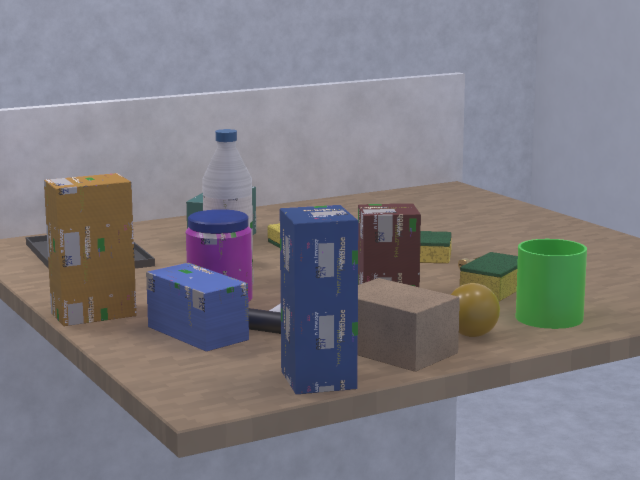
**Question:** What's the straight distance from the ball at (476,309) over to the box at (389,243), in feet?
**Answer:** About 0.7 ft.

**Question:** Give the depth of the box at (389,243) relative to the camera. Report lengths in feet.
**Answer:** About 5.8 ft.

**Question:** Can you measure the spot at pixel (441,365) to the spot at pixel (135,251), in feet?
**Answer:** About 2.2 ft.

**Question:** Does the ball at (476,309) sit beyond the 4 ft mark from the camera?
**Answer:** Yes.

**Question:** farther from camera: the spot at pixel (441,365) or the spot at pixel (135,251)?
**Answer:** The spot at pixel (135,251).

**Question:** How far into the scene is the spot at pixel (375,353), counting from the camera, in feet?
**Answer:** About 5.1 ft.

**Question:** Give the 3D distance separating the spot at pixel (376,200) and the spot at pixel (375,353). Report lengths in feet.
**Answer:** About 2.8 ft.

